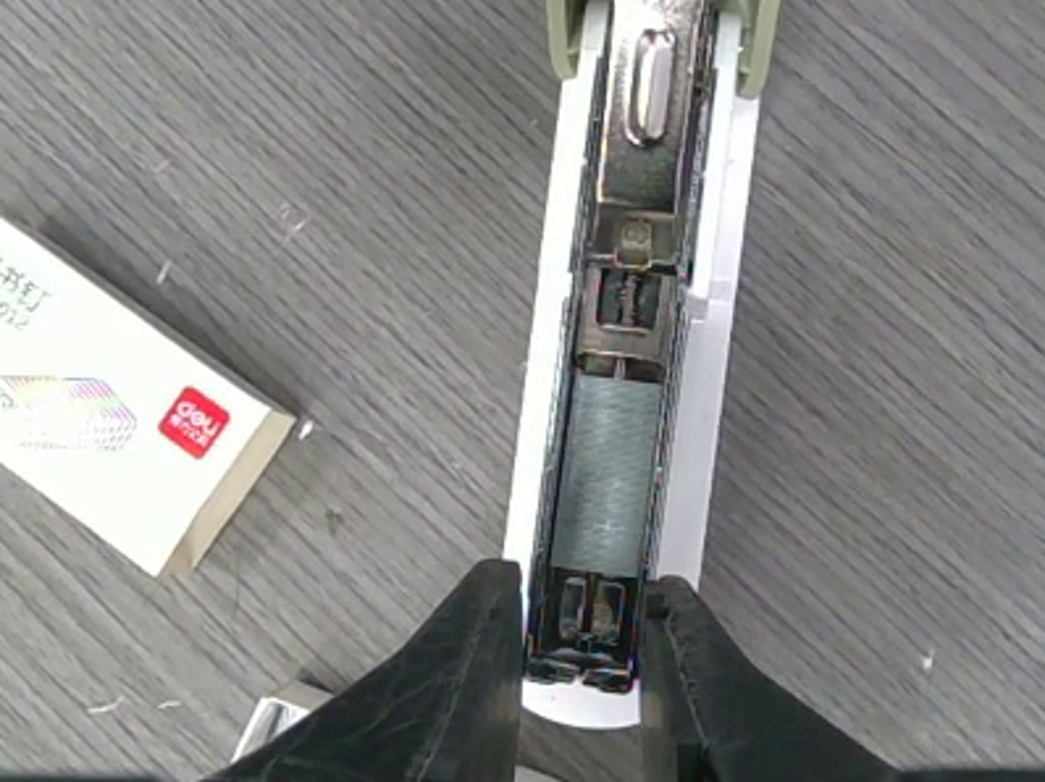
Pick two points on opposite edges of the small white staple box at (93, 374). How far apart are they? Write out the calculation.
True span: about 3.1 cm
Endpoints: (21, 478), (139, 310)
Apparent span = sqrt((139 - 21)^2 + (478 - 310)^2) = 205 px
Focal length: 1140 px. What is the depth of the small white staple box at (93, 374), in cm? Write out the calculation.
Depth = focal length * true span / apparent span = 1140 * 3.1 / 205 = 17.2 cm
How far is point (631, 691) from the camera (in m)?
0.162
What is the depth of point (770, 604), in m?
0.177
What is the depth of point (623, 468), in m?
0.154
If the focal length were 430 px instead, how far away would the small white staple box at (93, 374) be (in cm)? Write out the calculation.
Depth = focal length * true span / apparent span = 430 * 3.1 / 205 = 6.5 cm
